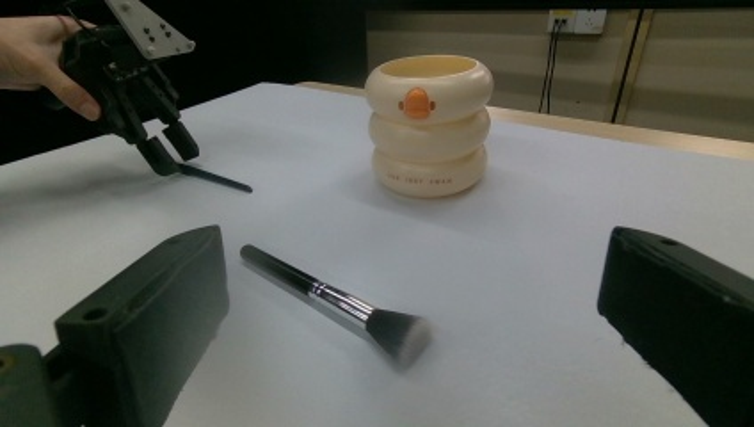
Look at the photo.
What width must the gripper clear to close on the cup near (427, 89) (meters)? Maybe 0.097 m.
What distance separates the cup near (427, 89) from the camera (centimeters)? That's 27.1 cm.
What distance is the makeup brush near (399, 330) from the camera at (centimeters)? Depth: 19.2 cm.
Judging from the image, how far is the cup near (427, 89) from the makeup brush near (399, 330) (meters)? My estimate is 0.167 m.
